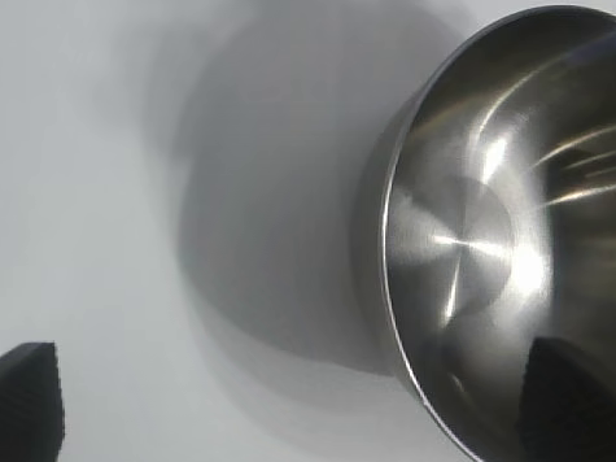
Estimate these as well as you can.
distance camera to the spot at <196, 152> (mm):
333
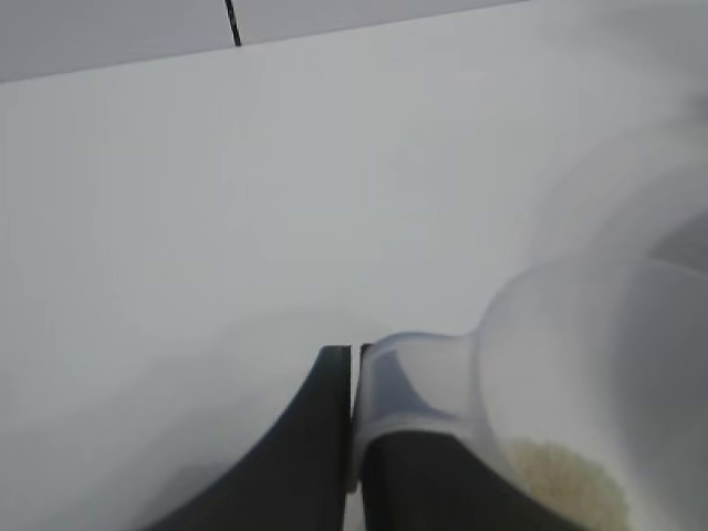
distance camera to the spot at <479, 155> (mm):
275
